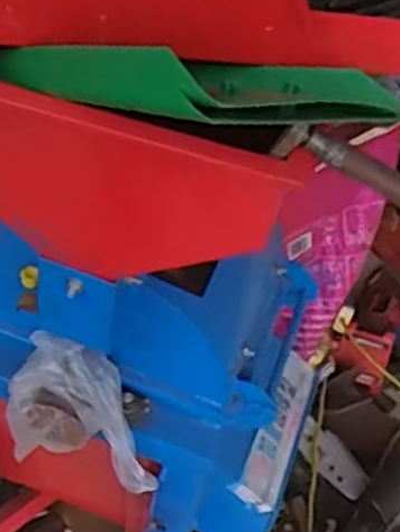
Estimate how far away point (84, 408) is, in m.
0.905
